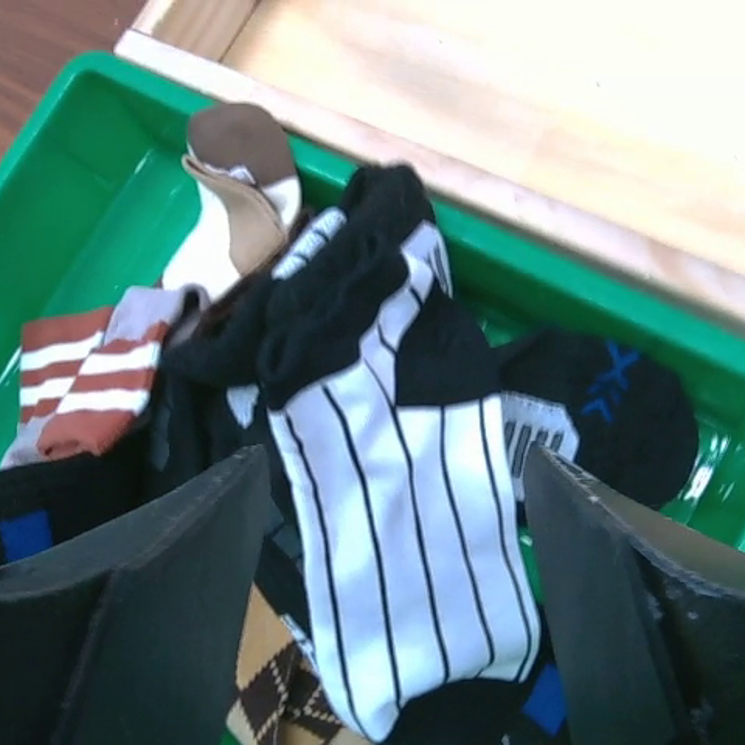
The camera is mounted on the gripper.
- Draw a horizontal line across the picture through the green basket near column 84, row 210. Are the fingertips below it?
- Yes.
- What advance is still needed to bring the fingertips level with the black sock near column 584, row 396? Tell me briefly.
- 7 cm forward.
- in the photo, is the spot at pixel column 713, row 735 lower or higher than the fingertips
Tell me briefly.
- The spot at pixel column 713, row 735 is lower in the photo.
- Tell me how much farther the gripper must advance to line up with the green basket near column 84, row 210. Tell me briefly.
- 21 cm ahead.
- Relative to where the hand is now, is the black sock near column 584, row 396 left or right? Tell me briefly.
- My answer: right.
